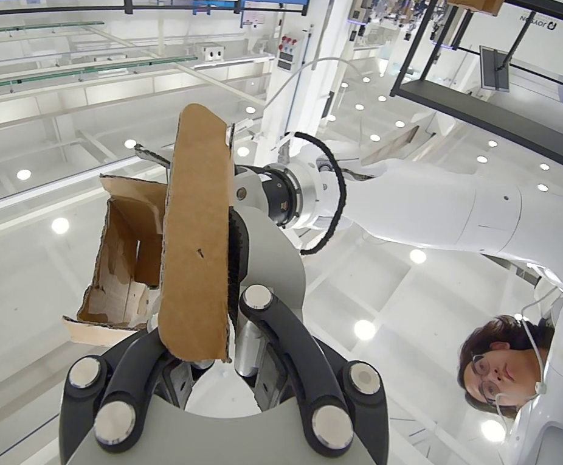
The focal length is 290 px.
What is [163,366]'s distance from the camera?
0.073 metres

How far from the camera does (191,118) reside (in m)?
0.101

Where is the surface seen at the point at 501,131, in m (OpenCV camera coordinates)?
(0.750, -0.346, 1.058)

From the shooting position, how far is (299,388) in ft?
0.227

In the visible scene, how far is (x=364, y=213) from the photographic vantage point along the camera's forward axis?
36.6 cm

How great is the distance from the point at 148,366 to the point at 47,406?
3.826 meters

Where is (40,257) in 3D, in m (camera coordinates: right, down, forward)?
(-2.832, 0.301, 3.058)

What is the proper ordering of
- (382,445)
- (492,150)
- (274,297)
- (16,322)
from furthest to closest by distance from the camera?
(492,150)
(16,322)
(274,297)
(382,445)

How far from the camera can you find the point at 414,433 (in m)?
3.388

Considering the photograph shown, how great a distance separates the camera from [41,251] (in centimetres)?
310.0

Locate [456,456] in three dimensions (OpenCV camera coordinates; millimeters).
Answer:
(1824, 2328, 3233)

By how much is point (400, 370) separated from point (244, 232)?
13.760ft

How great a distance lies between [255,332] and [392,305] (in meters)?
4.346

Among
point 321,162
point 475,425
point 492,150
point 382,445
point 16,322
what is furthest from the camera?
point 492,150

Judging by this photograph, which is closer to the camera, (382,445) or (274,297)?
(382,445)

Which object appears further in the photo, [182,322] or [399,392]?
[399,392]

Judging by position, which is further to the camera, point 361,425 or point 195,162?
point 195,162

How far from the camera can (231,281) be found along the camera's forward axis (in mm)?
105

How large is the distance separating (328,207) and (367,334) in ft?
12.643

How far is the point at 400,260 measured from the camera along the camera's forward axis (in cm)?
456.9

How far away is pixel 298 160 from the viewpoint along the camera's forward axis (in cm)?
31.3

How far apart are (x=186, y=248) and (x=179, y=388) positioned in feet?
0.131

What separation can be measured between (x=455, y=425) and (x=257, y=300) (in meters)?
4.378
